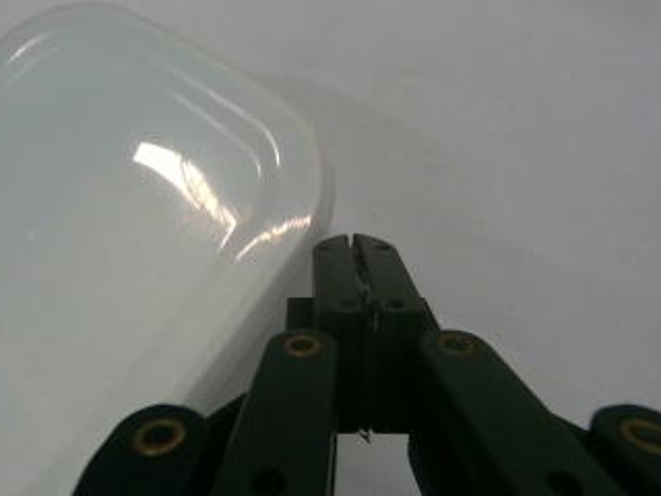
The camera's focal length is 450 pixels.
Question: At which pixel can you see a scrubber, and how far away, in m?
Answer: Not in frame

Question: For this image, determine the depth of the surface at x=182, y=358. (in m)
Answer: 0.163

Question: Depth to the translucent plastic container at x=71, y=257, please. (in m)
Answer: 0.179

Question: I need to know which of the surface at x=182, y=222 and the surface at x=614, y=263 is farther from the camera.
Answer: surface at x=182, y=222

